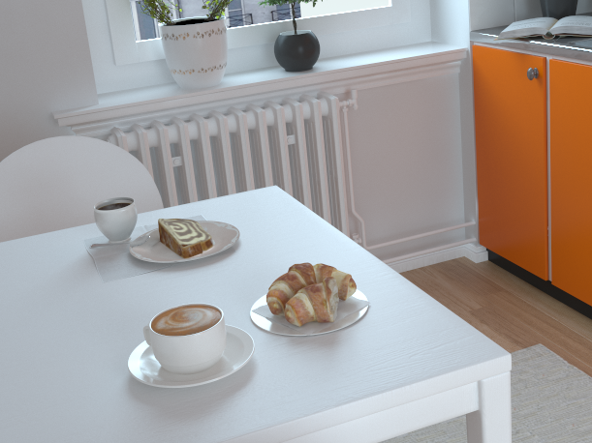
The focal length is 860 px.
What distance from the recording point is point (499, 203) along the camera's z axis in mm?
3014

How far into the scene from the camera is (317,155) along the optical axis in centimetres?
282

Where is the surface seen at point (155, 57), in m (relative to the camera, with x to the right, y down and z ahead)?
(-0.47, -0.54, 2.82)

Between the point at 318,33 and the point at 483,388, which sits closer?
the point at 483,388

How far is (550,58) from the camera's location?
2.59 m

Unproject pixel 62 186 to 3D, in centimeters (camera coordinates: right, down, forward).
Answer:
(-54, -8, 197)

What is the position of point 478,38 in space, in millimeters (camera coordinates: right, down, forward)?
(624, -628, 2907)

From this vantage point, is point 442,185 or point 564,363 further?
point 442,185

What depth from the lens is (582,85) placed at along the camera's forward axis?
246cm

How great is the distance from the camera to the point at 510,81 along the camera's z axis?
2789 mm

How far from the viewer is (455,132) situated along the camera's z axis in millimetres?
3144

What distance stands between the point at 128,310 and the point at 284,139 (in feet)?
5.07

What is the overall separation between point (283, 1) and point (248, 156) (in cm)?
52

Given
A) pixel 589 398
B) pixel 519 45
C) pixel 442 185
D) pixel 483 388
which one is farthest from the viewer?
pixel 442 185

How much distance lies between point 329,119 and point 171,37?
0.58 metres

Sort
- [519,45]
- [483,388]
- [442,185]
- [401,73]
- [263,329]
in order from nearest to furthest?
[483,388] < [263,329] < [519,45] < [401,73] < [442,185]

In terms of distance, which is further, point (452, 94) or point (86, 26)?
point (452, 94)

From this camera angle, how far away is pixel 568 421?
222cm

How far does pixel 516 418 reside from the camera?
225 centimetres

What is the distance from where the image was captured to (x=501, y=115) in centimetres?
288

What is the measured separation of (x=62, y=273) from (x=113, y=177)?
0.61 meters

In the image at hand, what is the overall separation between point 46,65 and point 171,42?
1.25 feet

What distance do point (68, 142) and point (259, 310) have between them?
95cm
